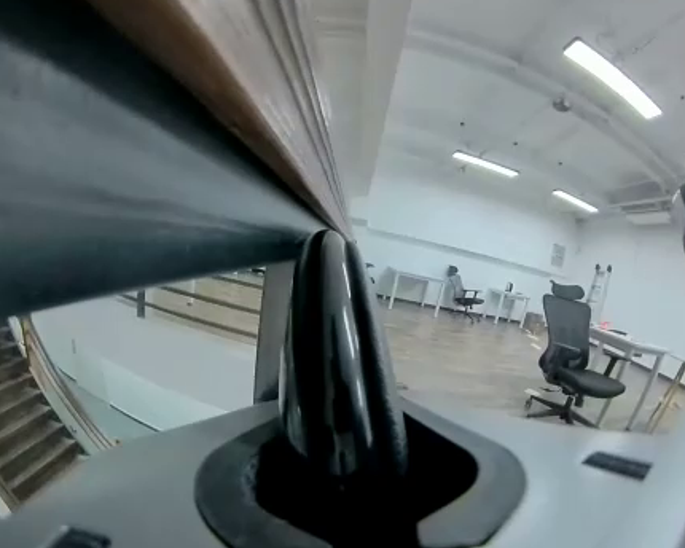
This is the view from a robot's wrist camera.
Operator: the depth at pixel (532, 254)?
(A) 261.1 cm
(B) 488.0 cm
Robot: (B)
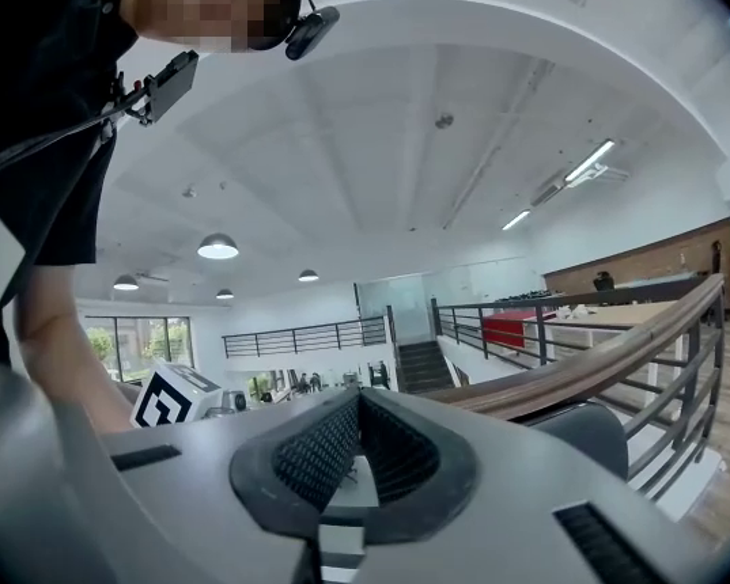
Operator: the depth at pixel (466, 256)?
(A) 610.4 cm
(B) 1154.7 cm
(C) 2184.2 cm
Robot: (A)
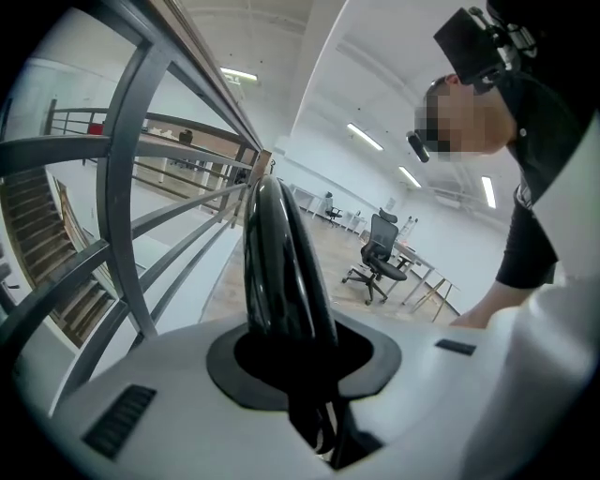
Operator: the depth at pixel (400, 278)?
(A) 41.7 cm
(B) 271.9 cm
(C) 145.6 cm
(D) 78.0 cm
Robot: (C)
